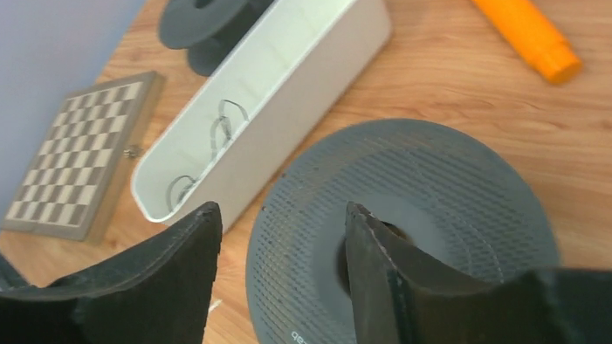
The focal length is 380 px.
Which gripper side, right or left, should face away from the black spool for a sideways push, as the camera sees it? left
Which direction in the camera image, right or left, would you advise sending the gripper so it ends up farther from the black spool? left
